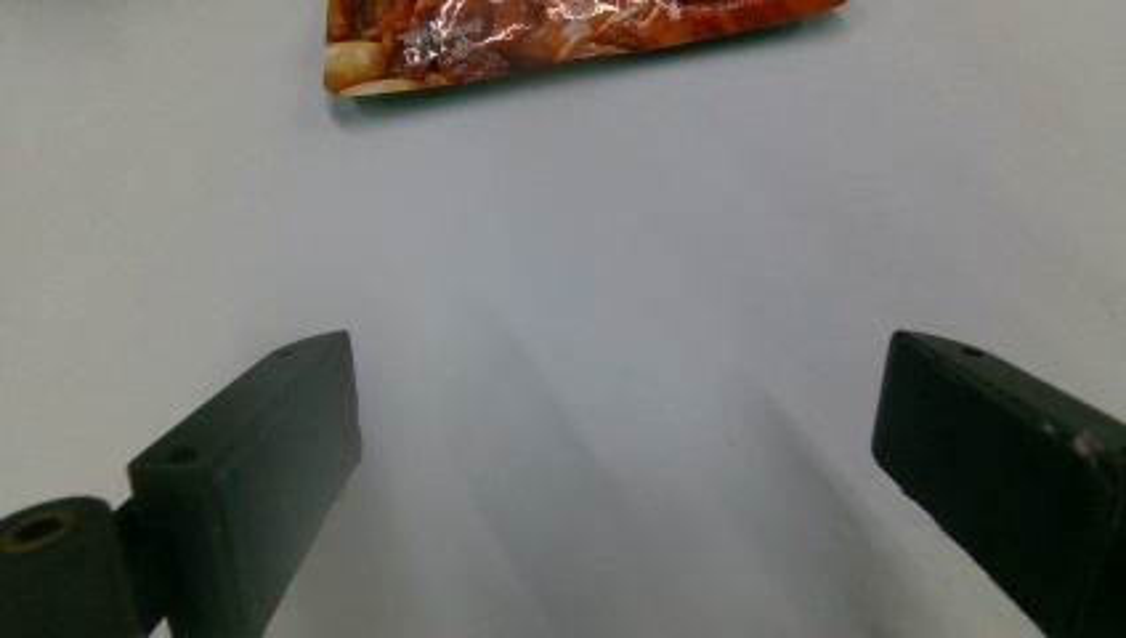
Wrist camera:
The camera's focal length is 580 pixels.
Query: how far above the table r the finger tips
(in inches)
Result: 0.7in
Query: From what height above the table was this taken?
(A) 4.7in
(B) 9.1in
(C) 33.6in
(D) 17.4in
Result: A
